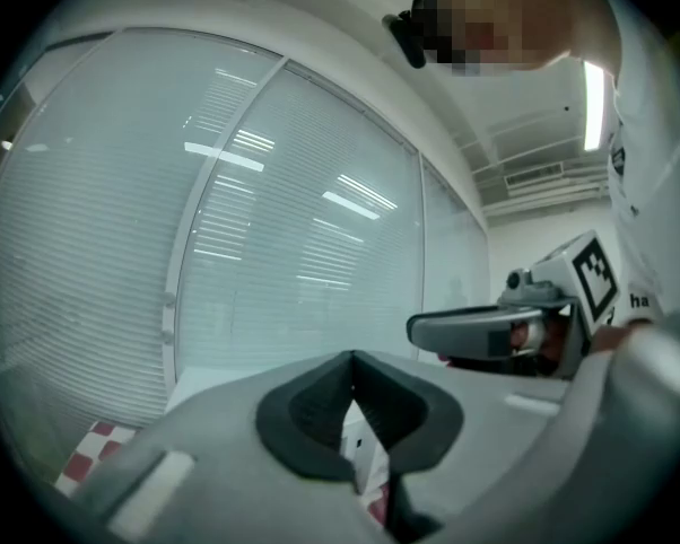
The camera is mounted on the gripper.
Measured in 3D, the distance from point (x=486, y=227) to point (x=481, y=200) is 0.6 m.
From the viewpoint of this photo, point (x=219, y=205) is 0.4 m away.
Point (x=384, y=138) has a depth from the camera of 1.0 m.
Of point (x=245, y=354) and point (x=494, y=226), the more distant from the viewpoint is point (x=494, y=226).
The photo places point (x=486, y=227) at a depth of 2.7 m.
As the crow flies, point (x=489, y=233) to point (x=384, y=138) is 3.3 m.
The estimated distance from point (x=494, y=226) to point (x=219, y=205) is 4.2 m.
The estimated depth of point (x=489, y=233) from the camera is 2.7 m.
